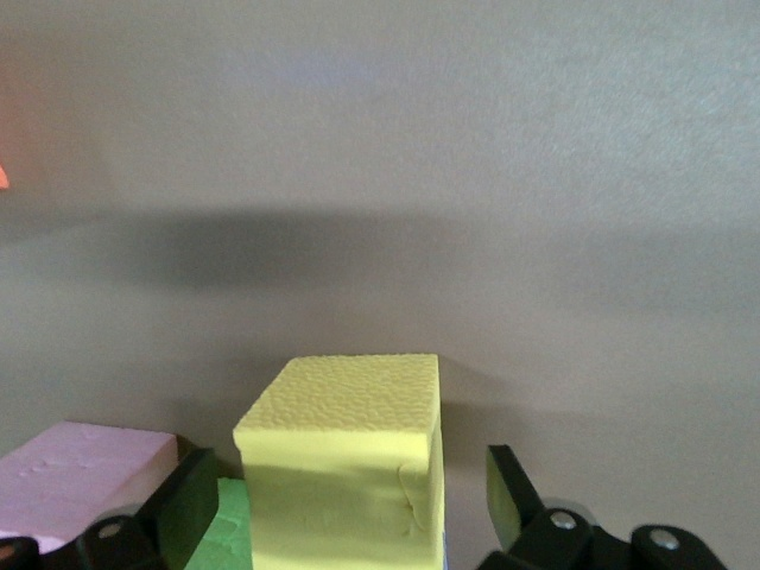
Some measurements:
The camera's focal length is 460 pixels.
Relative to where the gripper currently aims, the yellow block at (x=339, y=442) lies 0.002 meters to the left and 0.021 meters up.
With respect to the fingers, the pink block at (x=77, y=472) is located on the left.
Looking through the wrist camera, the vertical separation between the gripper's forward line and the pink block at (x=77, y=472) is 0.018 meters down.
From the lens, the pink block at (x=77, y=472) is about 0.185 meters away.
